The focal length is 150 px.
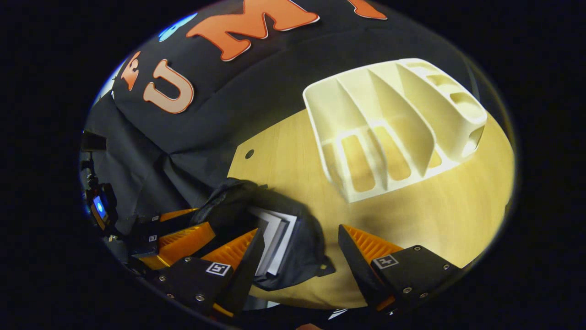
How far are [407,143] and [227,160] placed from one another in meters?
0.740

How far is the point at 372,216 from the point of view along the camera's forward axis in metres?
0.234

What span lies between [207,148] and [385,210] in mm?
780

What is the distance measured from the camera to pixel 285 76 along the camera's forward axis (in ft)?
1.299

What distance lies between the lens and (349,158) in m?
0.325

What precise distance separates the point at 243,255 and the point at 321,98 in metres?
0.313

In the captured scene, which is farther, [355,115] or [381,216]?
[355,115]

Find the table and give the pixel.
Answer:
(434, 215)

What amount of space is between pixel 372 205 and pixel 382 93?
10.31 inches

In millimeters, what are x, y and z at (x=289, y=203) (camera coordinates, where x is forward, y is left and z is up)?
(317, 10, -86)

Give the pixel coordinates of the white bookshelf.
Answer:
[393, 123]

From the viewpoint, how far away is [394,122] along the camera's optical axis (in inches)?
10.71

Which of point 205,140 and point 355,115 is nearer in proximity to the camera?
point 355,115

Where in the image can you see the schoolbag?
[311,243]

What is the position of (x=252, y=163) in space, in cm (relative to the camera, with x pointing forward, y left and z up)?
(54.8, 15.6, 2.3)

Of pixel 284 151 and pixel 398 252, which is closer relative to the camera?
pixel 398 252

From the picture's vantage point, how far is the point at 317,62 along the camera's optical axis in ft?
1.134

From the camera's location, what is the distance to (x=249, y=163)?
1.839 ft

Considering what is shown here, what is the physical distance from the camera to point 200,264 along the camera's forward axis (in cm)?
6.1

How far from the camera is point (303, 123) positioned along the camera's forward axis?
0.506 metres
